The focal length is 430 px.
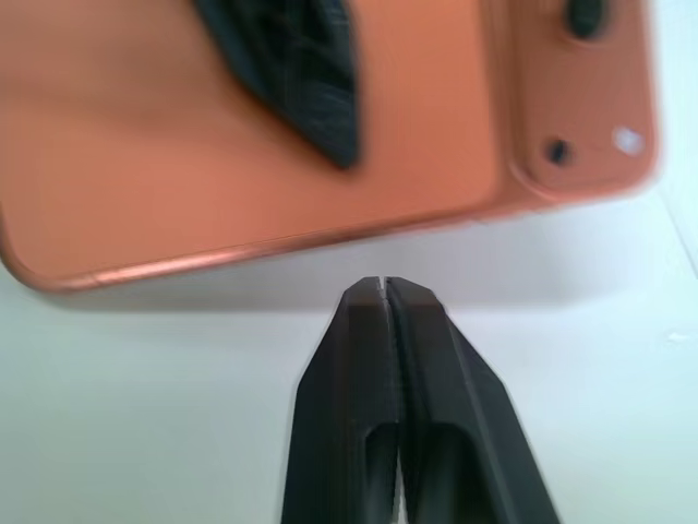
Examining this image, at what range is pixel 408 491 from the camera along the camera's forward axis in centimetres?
6.3

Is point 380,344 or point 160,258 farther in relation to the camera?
point 160,258

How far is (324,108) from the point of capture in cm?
9.9

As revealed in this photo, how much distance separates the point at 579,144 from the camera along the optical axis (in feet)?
0.374

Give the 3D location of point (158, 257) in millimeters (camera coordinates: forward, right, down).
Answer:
(96, -41, -1)

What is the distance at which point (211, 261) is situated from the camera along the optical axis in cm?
10.0

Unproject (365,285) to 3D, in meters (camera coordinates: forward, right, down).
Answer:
(0.088, 0.004, 0.005)

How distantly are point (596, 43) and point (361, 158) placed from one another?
0.220 ft

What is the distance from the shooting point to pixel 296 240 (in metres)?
0.105

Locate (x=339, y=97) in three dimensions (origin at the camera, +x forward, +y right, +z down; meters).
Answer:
(0.099, -0.001, -0.038)

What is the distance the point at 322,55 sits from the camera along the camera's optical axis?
9.5 cm

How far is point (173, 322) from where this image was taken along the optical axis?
0.107 metres

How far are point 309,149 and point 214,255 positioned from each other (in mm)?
35

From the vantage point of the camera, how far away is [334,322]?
0.244 feet

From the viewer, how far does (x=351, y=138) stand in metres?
0.102

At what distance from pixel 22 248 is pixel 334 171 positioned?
0.070 meters

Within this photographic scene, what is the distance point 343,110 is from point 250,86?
0.023 metres

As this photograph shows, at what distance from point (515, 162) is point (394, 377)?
0.265ft

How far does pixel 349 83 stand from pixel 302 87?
0.036 ft

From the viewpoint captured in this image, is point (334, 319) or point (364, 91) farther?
point (364, 91)
